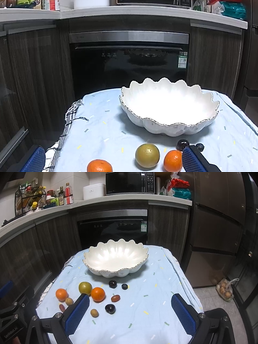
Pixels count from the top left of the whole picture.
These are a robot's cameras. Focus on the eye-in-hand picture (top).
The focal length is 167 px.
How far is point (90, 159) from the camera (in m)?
0.317
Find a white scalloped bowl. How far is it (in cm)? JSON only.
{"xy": [170, 107], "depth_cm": 49.7}
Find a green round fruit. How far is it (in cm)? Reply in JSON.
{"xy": [147, 156], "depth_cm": 28.0}
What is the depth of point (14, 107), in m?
0.450
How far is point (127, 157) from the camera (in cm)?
32.3
